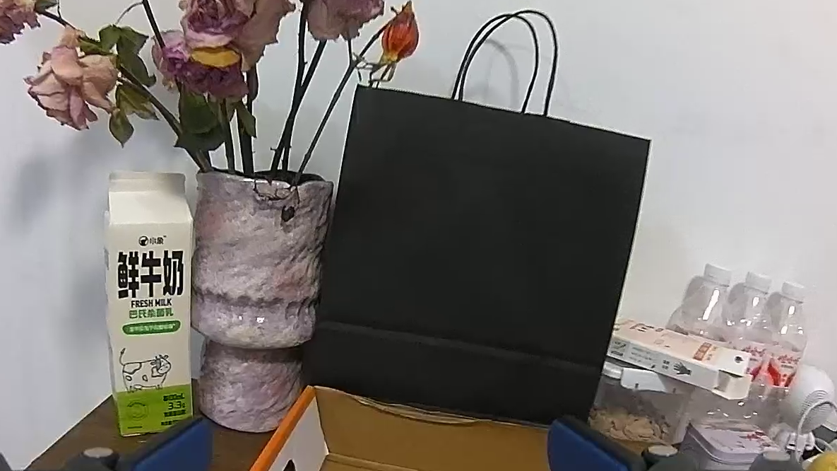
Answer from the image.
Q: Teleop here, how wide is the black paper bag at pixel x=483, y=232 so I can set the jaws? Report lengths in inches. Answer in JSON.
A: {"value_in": 10.0}
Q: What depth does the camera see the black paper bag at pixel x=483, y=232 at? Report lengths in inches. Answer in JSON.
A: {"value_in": 16.9}
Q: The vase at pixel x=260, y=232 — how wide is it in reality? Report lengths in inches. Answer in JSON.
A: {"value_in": 4.4}
